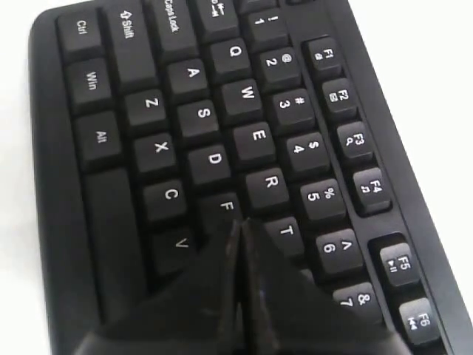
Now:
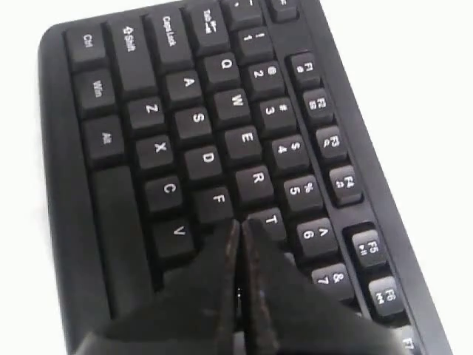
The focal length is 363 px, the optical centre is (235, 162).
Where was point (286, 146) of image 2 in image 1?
[303, 145]
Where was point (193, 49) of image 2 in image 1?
[198, 35]
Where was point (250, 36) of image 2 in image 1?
[261, 19]
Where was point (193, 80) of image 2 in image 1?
[198, 71]
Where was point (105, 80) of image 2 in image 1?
[100, 71]
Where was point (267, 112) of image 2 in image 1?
[282, 105]
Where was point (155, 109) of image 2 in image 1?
[155, 103]
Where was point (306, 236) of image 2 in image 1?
[326, 250]
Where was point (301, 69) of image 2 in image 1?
[320, 57]
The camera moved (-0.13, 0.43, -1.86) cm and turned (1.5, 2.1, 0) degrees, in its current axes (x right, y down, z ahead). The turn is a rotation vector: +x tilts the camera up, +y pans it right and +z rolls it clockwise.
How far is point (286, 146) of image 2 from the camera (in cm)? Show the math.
In image 1: (303, 145)
Lens distortion: small
Without the rotation = (303, 145) rotated by (-1.5, -2.1, 0) degrees = (289, 155)
Shift in y = 155 - 146 = 9 px, too small to triangulate
Depth ~ 16.0 cm
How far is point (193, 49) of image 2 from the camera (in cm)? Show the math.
In image 1: (198, 35)
Lens distortion: small
Without the rotation = (198, 35) rotated by (-1.5, -2.1, 0) degrees = (185, 45)
Shift in x = 185 - 193 = -8 px, too small to triangulate
Depth ~ 17.2 cm
